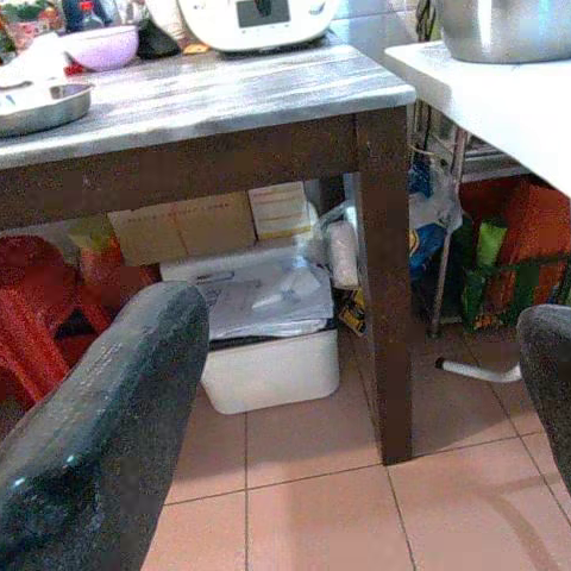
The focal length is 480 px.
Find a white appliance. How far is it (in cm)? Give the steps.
Position in the image: (230, 24)
Endpoints: (189, 26), (327, 26)
Size in the image = 327 - 189 = 138 px
True size ~ 23.6 cm
Distance = focal length * true size / size in the image = 480 * 23.6 / 138 = 82.1 cm
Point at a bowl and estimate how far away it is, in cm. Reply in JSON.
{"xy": [484, 30], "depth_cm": 57.9}
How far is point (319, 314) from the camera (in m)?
0.963
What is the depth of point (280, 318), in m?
0.962
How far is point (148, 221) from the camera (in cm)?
105.8
